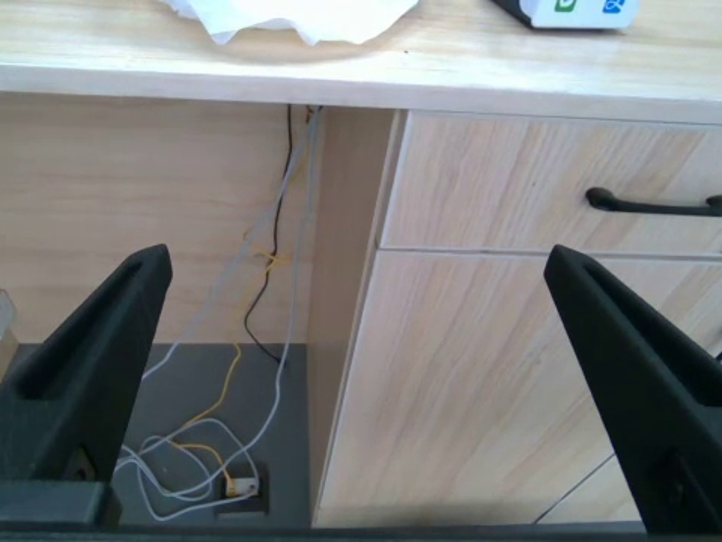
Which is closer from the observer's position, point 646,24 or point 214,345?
point 646,24

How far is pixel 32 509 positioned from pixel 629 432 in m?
0.105

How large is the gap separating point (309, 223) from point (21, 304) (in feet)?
2.483

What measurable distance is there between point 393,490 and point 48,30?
2.570 ft

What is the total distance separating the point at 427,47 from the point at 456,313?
252 millimetres

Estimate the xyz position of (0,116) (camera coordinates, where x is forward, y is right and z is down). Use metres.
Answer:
(0.830, -0.632, -0.271)

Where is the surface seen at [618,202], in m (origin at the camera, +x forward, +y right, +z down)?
(0.402, 0.201, -0.053)

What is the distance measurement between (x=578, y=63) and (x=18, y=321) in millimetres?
1351

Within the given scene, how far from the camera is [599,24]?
420mm

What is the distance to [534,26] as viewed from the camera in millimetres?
422

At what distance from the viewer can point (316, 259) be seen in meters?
1.024

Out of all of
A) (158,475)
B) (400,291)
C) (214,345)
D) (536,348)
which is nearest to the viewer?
(400,291)

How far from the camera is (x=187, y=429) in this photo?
116.2 centimetres

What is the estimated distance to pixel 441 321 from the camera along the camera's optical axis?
51.9 centimetres

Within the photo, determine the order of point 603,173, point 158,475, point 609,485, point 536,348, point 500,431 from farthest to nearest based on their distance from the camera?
1. point 158,475
2. point 609,485
3. point 500,431
4. point 536,348
5. point 603,173

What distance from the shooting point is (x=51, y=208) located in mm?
974

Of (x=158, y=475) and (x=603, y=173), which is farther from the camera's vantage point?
(x=158, y=475)

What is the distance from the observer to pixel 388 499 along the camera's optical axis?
866 mm

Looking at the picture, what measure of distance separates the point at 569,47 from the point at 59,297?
119.6 cm

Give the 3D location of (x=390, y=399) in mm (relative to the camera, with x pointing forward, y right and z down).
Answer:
(624, 36, 162)

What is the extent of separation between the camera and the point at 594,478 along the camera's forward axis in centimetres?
82.5

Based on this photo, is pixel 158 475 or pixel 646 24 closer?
pixel 646 24

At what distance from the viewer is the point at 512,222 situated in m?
0.429
